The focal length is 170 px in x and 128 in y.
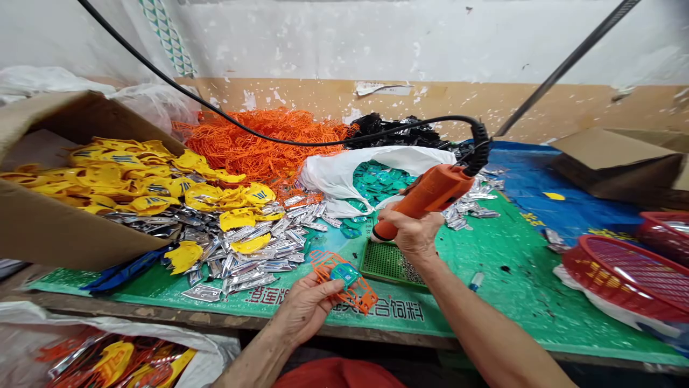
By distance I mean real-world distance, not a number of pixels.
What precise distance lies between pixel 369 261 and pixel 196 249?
1.096 ft

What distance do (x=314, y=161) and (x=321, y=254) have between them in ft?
1.183

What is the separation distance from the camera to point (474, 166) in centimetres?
15.6

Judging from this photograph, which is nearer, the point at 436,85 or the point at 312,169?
the point at 312,169

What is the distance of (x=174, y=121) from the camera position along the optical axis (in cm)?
49.1

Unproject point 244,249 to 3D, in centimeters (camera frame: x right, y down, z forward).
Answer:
(-17.8, 13.8, 33.1)

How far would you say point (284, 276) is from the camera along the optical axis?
312mm

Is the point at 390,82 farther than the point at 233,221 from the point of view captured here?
Yes

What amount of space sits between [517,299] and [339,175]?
457 mm

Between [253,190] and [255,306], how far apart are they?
1.050 feet

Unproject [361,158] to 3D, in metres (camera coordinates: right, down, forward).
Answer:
(0.065, -0.134, 0.453)

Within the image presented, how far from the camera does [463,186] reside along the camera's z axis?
167 millimetres

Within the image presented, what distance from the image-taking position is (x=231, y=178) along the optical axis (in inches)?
17.67

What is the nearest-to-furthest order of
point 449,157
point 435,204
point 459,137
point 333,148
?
1. point 435,204
2. point 449,157
3. point 333,148
4. point 459,137

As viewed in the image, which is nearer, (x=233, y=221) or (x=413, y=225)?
(x=413, y=225)

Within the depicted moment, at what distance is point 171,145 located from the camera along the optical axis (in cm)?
43.7

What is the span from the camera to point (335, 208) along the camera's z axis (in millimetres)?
435

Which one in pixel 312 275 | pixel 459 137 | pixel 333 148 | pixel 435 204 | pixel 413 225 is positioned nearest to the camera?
pixel 435 204

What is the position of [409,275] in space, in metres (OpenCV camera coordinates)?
(0.130, 0.188, 0.304)

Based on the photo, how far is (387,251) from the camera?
0.347 m

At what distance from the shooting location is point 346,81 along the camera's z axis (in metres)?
0.657

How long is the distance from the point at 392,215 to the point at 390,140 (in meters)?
0.525

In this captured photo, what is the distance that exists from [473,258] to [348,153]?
0.436m
